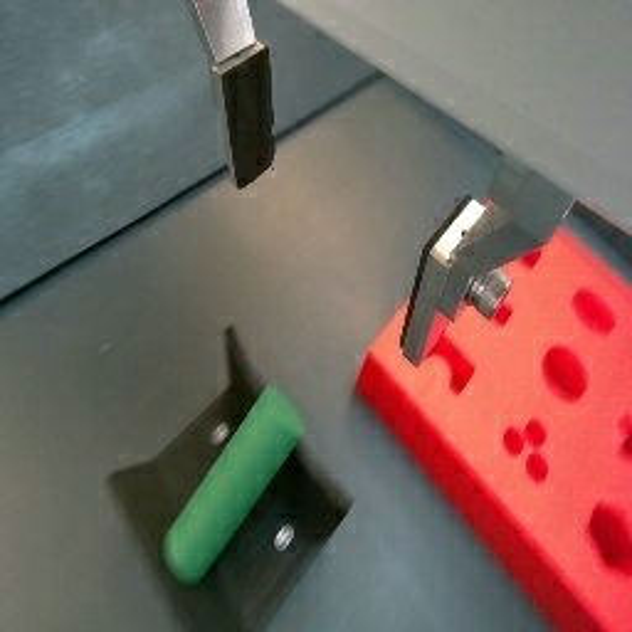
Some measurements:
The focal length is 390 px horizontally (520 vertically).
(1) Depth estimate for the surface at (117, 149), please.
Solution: Depth: 36.5 centimeters.
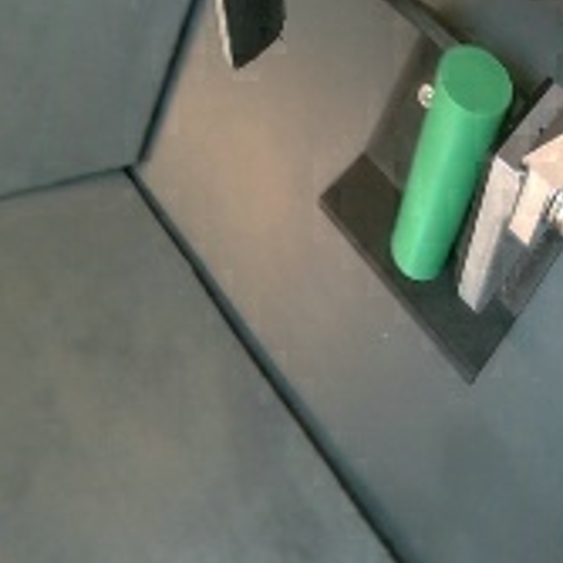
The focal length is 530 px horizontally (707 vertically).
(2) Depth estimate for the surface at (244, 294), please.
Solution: Depth: 41.2 centimeters.
